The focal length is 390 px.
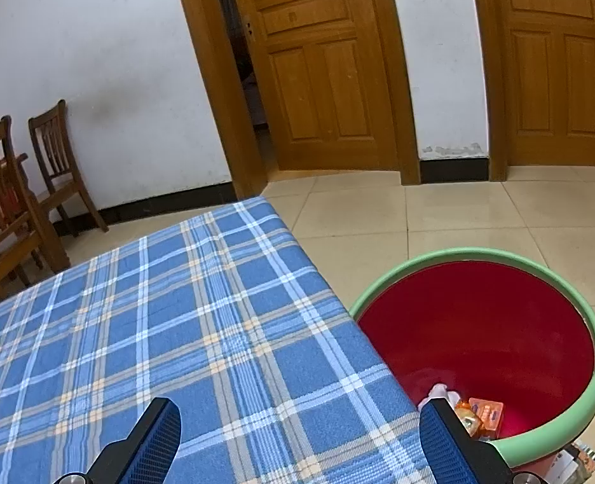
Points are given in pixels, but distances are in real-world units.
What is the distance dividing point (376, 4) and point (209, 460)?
193.1cm

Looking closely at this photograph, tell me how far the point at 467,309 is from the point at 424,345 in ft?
0.222

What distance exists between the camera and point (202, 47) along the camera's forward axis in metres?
1.777

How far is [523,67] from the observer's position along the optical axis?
165.3 centimetres

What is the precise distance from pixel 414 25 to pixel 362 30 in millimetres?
338

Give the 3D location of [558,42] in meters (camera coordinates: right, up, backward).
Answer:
(1.328, 1.103, -1.527)

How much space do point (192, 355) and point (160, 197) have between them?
215.3 centimetres

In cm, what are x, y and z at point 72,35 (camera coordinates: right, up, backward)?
(-130.5, 127.6, -181.7)

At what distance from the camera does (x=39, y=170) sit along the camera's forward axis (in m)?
2.332

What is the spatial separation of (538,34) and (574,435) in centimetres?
210.0

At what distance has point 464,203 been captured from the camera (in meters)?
1.648

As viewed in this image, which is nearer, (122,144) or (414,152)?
(414,152)

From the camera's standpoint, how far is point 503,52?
5.165ft

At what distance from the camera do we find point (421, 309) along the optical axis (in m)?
0.412

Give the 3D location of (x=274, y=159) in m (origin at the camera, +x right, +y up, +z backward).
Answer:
(-0.152, 0.543, -2.556)

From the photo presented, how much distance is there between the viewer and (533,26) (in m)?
1.525

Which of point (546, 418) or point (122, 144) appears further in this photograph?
point (122, 144)

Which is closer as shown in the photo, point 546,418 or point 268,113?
point 546,418

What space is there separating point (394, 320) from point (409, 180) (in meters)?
1.637

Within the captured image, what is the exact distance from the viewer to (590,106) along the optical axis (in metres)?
1.645

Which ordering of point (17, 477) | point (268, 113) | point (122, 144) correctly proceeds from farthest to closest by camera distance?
point (268, 113) → point (122, 144) → point (17, 477)

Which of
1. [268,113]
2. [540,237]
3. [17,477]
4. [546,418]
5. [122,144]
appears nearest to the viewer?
[17,477]

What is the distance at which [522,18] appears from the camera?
1519 mm
